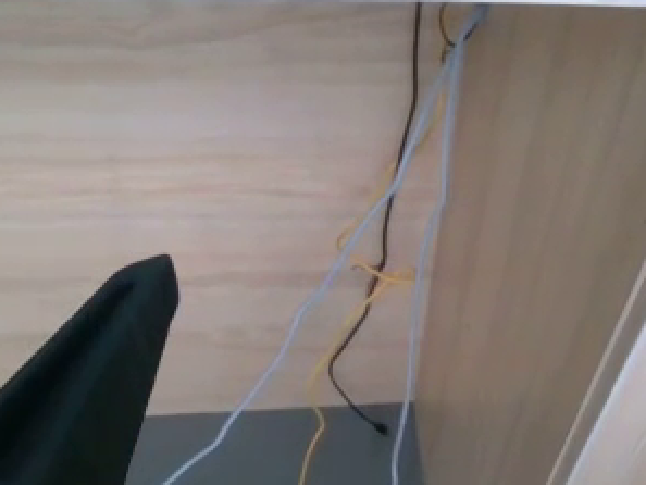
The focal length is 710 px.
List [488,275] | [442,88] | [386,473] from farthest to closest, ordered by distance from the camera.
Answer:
[386,473] > [442,88] > [488,275]

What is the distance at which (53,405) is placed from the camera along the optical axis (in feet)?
0.30

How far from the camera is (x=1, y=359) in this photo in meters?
1.10

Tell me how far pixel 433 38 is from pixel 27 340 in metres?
0.72

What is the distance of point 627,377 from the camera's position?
1.359 feet

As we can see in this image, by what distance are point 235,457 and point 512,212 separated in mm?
700

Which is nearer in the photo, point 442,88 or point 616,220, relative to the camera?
point 616,220

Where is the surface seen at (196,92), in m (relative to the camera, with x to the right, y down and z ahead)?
(-0.135, -0.159, 0.812)

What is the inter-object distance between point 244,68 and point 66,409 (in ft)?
2.40

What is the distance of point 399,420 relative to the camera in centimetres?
115.7

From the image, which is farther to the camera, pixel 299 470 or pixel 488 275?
pixel 299 470

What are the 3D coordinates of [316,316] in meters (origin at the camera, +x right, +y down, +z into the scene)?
(-0.011, 0.110, 1.048)

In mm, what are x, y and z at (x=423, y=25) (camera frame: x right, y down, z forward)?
(102, -221, 753)

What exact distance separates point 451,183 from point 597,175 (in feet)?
1.34

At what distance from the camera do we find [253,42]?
2.536 feet

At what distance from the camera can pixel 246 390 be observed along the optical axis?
1162 millimetres

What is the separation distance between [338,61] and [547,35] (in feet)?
1.00

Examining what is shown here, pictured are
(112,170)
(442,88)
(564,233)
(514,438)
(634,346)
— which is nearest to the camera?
(634,346)

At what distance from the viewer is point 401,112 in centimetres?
82.5

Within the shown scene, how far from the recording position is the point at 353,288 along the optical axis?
3.314ft

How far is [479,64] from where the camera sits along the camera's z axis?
0.69 metres

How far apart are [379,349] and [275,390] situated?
193 mm

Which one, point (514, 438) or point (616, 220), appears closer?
point (616, 220)
